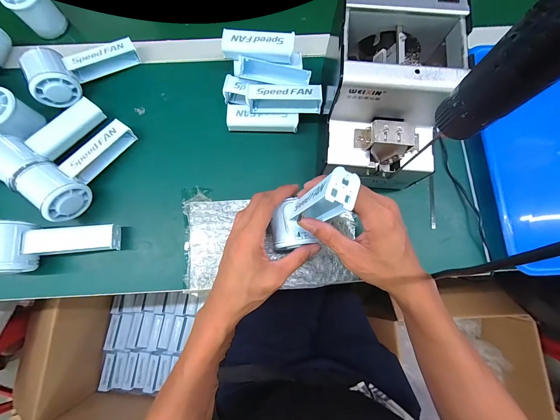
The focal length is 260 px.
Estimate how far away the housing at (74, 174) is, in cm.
34.2
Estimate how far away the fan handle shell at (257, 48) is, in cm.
36.5
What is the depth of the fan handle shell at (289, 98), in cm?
35.3
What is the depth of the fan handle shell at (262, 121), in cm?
37.1
